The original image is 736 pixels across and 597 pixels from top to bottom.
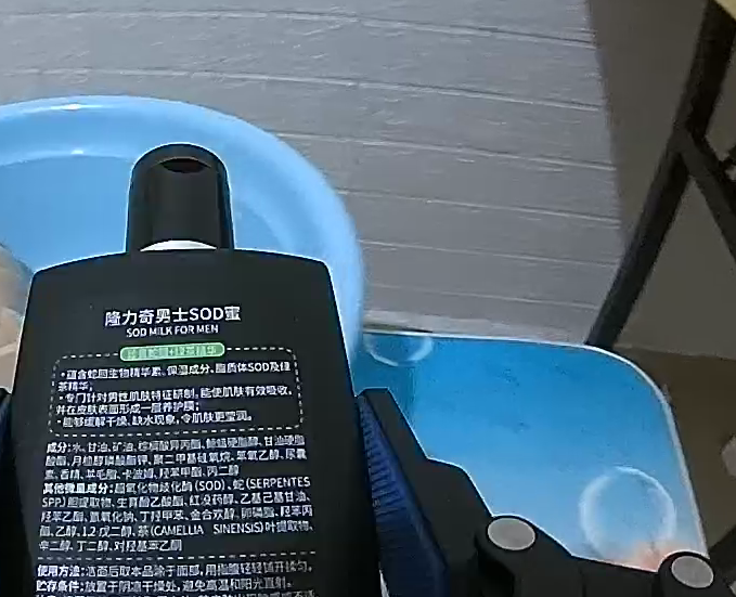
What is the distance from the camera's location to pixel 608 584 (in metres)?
0.079

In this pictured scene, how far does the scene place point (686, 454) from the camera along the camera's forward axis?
91.0 centimetres

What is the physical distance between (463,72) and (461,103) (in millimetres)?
38

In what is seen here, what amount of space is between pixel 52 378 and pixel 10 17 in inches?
29.89

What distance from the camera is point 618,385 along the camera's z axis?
1.055 ft

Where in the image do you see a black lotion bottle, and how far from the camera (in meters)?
[183, 498], 0.091 meters

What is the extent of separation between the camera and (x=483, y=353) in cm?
32.8

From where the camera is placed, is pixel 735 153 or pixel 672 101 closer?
pixel 735 153

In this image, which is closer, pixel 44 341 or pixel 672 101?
pixel 44 341

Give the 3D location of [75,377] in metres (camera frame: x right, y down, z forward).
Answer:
(-0.045, 0.013, 0.097)

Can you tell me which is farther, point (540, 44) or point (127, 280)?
point (540, 44)

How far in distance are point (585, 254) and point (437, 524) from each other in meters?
0.832

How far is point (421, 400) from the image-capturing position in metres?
0.303

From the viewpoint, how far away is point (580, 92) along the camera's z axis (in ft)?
2.318

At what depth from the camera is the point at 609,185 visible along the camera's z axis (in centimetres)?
78.8

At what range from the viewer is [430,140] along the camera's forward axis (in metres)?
0.762

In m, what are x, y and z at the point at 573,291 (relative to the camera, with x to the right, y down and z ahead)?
(0.293, -0.004, 0.910)
